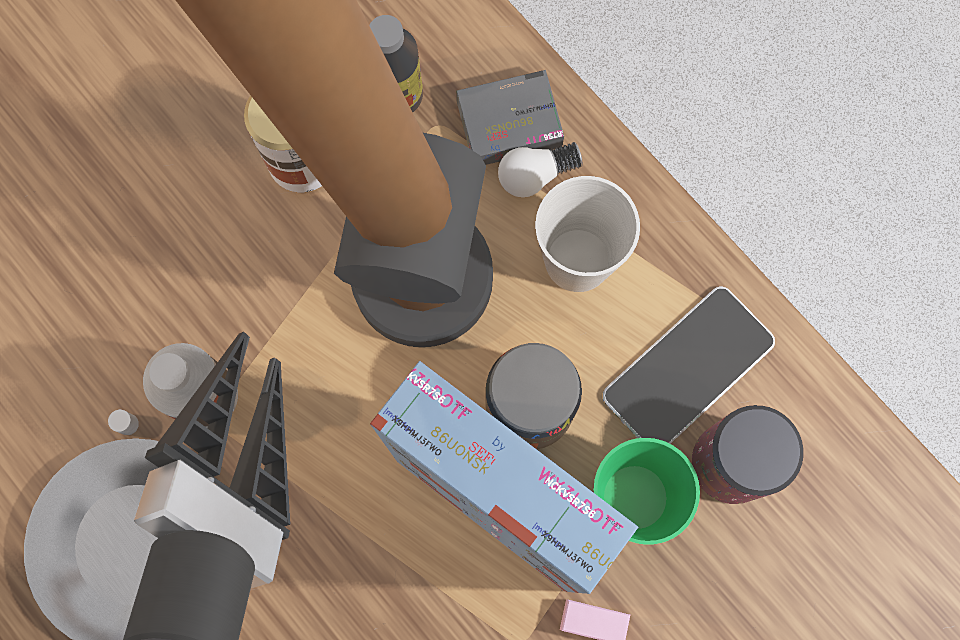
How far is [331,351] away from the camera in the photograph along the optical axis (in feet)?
3.622

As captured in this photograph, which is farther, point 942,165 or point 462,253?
point 942,165

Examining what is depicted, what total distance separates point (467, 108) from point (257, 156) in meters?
0.206

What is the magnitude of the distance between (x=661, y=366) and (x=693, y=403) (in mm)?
44

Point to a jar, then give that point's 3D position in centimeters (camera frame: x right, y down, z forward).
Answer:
[534,393], at (4.5, 6.0, 98.2)

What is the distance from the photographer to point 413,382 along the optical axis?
0.829m

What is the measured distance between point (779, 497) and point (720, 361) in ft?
0.433

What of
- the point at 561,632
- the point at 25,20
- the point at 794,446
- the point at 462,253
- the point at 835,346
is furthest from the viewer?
the point at 835,346

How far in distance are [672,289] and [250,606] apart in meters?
0.477

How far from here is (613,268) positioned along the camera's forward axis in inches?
39.60

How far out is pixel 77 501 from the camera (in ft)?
3.501

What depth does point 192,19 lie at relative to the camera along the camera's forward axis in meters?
0.562

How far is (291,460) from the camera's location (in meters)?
1.083

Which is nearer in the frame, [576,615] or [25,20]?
[576,615]

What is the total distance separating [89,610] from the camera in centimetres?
104.6

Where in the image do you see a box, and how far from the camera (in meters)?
(510, 116), 1.122 meters

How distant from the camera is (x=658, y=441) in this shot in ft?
3.289

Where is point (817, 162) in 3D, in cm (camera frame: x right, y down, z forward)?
(51.6, -24.1, 183.2)

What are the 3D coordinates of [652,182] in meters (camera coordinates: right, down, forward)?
(0.164, -0.130, 1.138)
